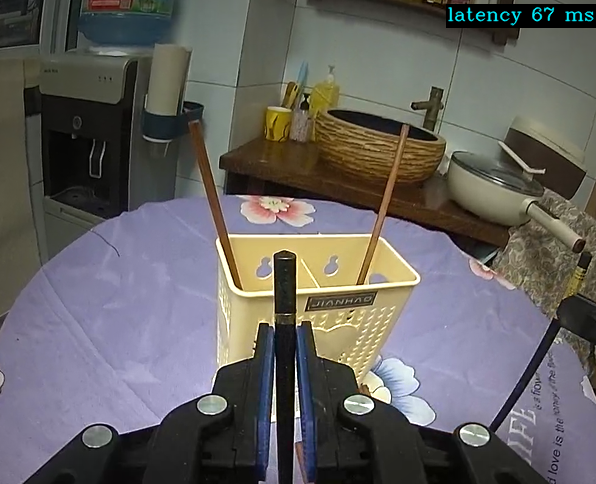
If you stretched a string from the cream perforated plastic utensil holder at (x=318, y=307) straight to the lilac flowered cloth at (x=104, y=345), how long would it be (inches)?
about 9.5 in
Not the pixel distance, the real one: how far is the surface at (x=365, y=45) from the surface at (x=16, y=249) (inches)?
about 51.8 in
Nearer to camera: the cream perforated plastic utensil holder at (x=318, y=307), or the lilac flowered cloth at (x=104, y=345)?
the cream perforated plastic utensil holder
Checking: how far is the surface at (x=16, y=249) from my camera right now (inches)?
about 34.3 in
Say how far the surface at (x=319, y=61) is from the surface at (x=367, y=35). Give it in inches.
about 7.9 in
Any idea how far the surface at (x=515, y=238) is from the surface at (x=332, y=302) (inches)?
about 32.7 in
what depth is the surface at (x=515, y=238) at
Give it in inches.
about 34.1 in
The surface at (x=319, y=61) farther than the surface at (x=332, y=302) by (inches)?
about 38.7 in
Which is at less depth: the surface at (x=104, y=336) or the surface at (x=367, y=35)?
the surface at (x=104, y=336)
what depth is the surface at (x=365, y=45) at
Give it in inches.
about 46.0 in
